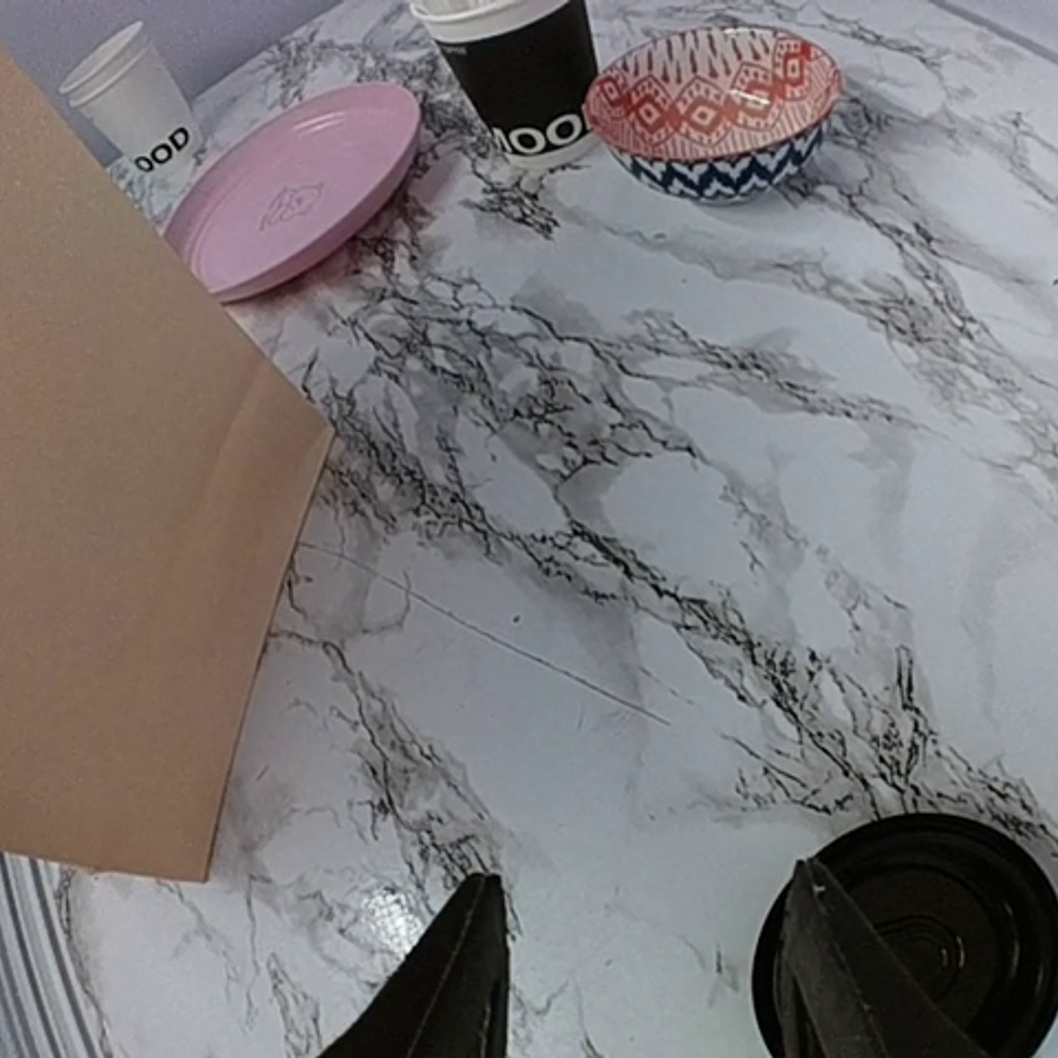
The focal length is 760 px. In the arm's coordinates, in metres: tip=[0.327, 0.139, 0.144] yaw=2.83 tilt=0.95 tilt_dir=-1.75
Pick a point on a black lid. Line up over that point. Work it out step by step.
Black lid: at (966, 909)
Spot straight below the gripper: (726, 899)
Error right in the picture ≈ 0.070 m
Error up in the picture ≈ -0.010 m
Picture right, in the arm's axes = (cos(yaw), sin(yaw)) = (cos(2.83), sin(2.83)) = (-0.952, 0.307)
Picture up, in the arm's axes = (-sin(yaw), cos(yaw)) = (-0.307, -0.952)
Move = error right × picture right + error up × picture up = 0.070 × (-0.952, 0.307) + (-0.010) × (-0.307, -0.952) = (-0.064, 0.031) m
Goal = tip + move = (0.327, 0.139) + (-0.064, 0.031) = (0.263, 0.170) m
Length of the move = √((-0.064)² + 0.031²) = 0.071 m
Lined up before moving (within 0.02 m)? 0.071 ≥ 0.02, so no
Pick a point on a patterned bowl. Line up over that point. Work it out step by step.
Patterned bowl: at (710, 115)
Spot straight below the gripper: (726, 899)
Error right in the picture ≈ 0.020 m, after correcting for the viewing angle (in raw pixels, the point is left of the landing spot)
Error up in the picture ≈ 0.353 m
Picture right, in the arm's axes = (cos(yaw), sin(yaw)) = (cos(2.83), sin(2.83)) = (-0.952, 0.307)
Picture up, in the arm's axes = (-sin(yaw), cos(yaw)) = (-0.307, -0.952)
Move = error right × picture right + error up × picture up = 0.020 × (-0.952, 0.307) + 0.353 × (-0.307, -0.952) = (-0.127, -0.330) m
Goal = tip + move = (0.327, 0.139) + (-0.127, -0.330) = (0.200, -0.191) m
Length of the move = √((-0.127)² + (-0.330)²) = 0.354 m
Lined up before moving (within 0.02 m)? 0.354 ≥ 0.02, so no
